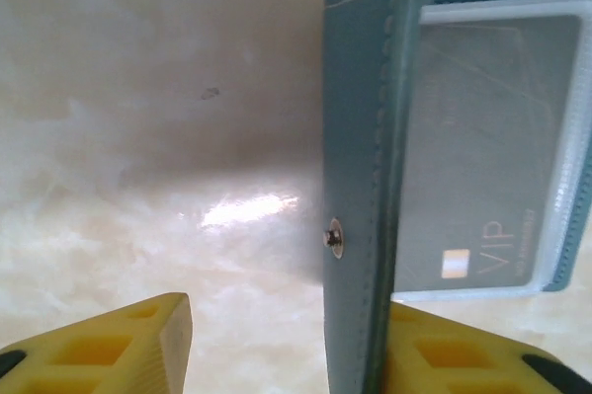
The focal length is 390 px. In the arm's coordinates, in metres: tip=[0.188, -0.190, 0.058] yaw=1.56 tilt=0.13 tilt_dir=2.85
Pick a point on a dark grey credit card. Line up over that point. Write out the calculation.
Dark grey credit card: at (483, 169)
Going straight down, the gripper lands at: (267, 223)
Gap right in the picture ≈ 0.066 m
Gap up in the picture ≈ 0.026 m
Picture right, in the arm's axes = (cos(yaw), sin(yaw)) = (cos(1.56), sin(1.56)) = (0.011, 1.000)
Picture up, in the arm's axes = (-sin(yaw), cos(yaw)) = (-1.000, 0.011)
Move = gap right * picture right + gap up * picture up = 0.066 * (0.011, 1.000) + 0.026 * (-1.000, 0.011) = (-0.025, 0.066) m
Target = tip + move = (0.188, -0.190) + (-0.025, 0.066) = (0.163, -0.124) m
Length of the move = sqrt((-0.025)^2 + 0.066^2) = 0.071 m
Lined up before the move (within 0.02 m)? 0.071 >= 0.02, so no
